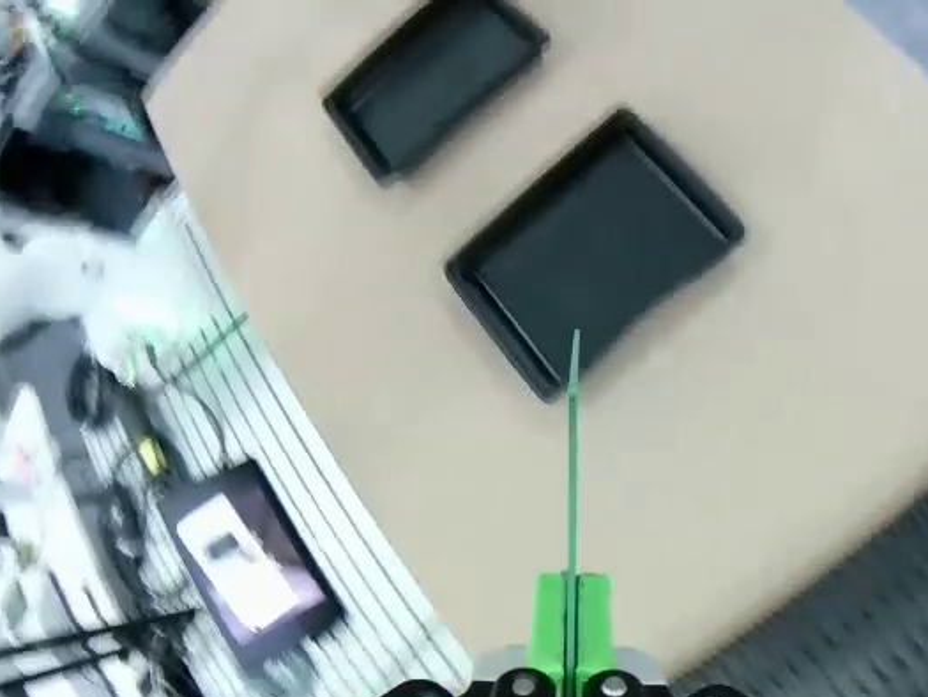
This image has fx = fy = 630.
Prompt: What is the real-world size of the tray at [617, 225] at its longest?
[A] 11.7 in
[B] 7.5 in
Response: [B]

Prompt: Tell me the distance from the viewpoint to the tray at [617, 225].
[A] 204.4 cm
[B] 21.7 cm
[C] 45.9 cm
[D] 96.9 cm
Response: [C]

